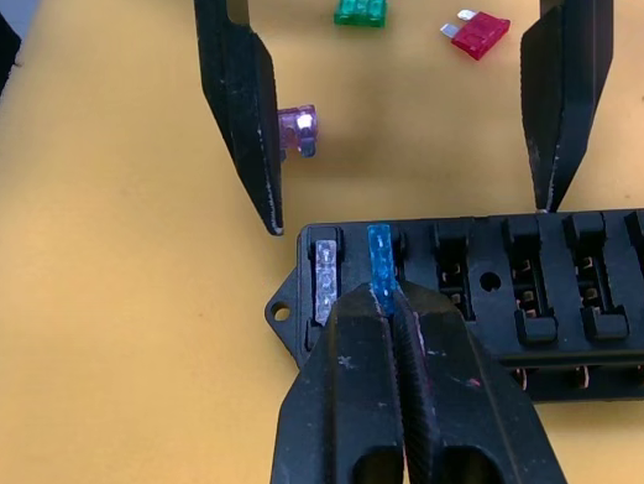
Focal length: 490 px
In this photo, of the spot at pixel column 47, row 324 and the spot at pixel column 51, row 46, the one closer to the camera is the spot at pixel column 47, row 324.
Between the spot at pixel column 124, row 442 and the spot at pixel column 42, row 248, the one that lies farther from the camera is the spot at pixel column 42, row 248.
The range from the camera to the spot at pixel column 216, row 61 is 11.9 cm.
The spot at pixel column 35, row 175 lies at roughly 16.1 cm from the camera.
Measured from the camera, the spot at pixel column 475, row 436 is 5.7 cm away.
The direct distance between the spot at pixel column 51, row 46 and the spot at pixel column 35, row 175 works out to 5.4 cm.
